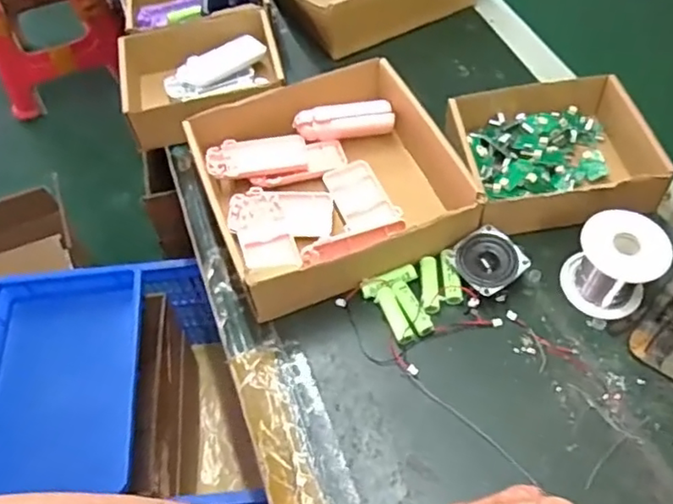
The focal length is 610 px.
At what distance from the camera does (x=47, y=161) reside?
1.663m

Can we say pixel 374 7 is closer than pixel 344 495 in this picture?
No

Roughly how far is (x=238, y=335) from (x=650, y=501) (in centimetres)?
32.6

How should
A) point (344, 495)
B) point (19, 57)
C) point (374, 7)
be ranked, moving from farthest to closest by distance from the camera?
point (19, 57) → point (374, 7) → point (344, 495)

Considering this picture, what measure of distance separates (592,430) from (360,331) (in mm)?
189

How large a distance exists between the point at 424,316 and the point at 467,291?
1.75 inches

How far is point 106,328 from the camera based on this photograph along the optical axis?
0.969 m

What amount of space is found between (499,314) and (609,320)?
0.086m

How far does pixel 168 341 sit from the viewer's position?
1025 mm

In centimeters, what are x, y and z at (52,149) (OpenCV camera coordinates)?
(-76.4, -27.7, 164.2)

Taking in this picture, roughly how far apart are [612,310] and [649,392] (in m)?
0.069

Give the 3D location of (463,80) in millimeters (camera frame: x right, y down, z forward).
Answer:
(139, -188, 669)

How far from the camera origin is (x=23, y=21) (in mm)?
1612

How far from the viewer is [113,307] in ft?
3.229

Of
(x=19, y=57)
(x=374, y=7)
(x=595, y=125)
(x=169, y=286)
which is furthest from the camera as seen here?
(x=19, y=57)

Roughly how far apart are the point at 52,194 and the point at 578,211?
3.291 ft

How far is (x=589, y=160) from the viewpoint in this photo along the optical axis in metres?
0.571

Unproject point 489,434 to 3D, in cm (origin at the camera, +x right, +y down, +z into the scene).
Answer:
(11.3, 13.5, 45.0)

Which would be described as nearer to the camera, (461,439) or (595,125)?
(461,439)

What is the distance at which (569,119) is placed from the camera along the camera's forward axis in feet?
1.954

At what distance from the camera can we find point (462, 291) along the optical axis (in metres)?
0.507

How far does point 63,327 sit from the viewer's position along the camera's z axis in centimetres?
96.6
